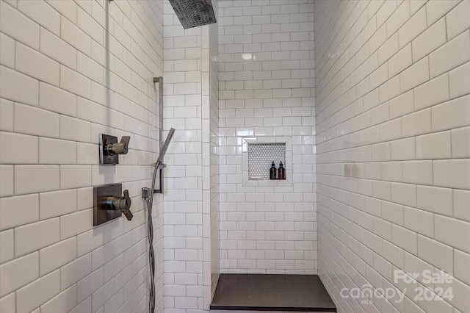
**Any idea how far the subway tile at (34, 240) is from the chrome wall fixture at (110, 203), in inches?**
Roughly 11.0 in in a straight line.

**Any idea how far the spot at pixel (431, 153) is from the spot at pixel (454, 193), in inches?**
Roughly 4.6 in in a straight line.

**Any idea how far the spot at pixel (7, 37) is from the spot at pixel (446, 118), in inches?**
Roughly 42.1 in in a straight line.

**Please tell me whether the subway tile at (34, 240) or the chrome wall fixture at (110, 203) is farther from the camera.**
That would be the chrome wall fixture.

**Depth-wise, which is further back, the spot at pixel (7, 37) or the spot at pixel (431, 153)?**
The spot at pixel (431, 153) is deeper.

**What's the distance to the spot at pixel (446, 118) from the camera position, in inches?**
Estimated at 29.8 in.

**What is the distance between the camera and the spot at pixel (454, 193), in inches?**
About 29.1 in.

